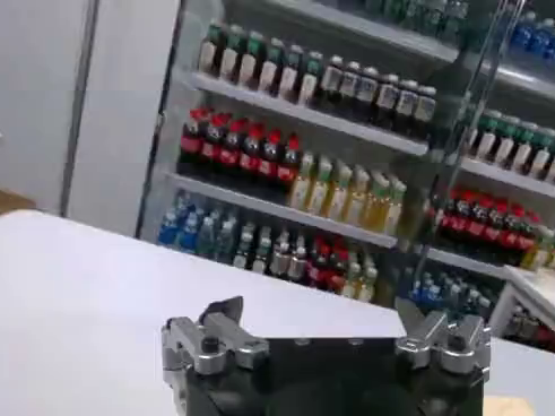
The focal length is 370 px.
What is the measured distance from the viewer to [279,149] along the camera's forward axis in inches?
53.97

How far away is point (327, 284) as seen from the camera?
4.699 ft

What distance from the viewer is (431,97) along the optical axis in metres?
1.345

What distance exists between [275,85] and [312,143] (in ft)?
1.175

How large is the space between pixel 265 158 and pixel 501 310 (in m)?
0.972

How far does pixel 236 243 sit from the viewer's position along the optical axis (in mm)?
1440

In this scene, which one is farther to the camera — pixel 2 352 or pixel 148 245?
pixel 148 245

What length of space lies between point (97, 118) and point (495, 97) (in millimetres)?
1881

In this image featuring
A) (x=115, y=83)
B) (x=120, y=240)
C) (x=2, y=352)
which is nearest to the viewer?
(x=2, y=352)

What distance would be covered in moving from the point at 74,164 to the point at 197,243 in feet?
3.422

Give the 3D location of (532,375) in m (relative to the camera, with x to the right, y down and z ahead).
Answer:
(0.399, 0.262, 0.551)

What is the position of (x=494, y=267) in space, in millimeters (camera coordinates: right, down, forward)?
(814, 222, 1343)

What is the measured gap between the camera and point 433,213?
1.265 metres

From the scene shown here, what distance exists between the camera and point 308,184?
137.1 cm

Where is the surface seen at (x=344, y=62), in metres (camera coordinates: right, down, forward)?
(0.241, -0.521, 1.331)

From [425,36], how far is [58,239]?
1316 mm

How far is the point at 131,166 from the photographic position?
6.599 feet

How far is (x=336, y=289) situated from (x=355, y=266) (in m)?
0.120

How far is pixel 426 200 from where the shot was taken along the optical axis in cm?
126.2

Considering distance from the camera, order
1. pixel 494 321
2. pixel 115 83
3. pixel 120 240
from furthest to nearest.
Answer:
1. pixel 115 83
2. pixel 494 321
3. pixel 120 240

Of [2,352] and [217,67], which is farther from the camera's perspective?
[217,67]

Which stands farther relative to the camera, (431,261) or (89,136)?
(89,136)

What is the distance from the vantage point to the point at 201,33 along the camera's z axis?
1.324 m
